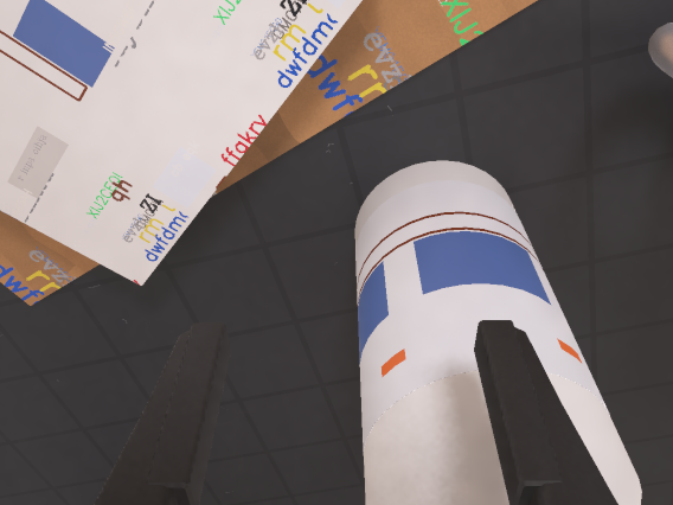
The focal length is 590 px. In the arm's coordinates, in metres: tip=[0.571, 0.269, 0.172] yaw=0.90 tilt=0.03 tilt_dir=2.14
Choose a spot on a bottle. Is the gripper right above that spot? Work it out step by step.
Bottle: pixel (427, 376)
Spot straight below the gripper: (345, 99)
Offset right in the picture ≈ 0.018 m
Offset up in the picture ≈ -0.029 m
Picture right, in the arm's axes = (cos(yaw), sin(yaw)) = (cos(0.90), sin(0.90)) = (0.622, 0.783)
Picture up, in the arm's axes = (-sin(yaw), cos(yaw)) = (-0.783, 0.622)
Move = offset right × picture right + offset up × picture up = 0.018 × (0.622, 0.783) + (-0.029) × (-0.783, 0.622) = (0.034, -0.004) m
Target = tip + move = (0.571, 0.269) + (0.034, -0.004) = (0.605, 0.265) m
Distance to move = √(0.034² + (-0.004)²) = 0.034 m
Lined up (within 0.02 m)? 0.034 ≥ 0.02, so no
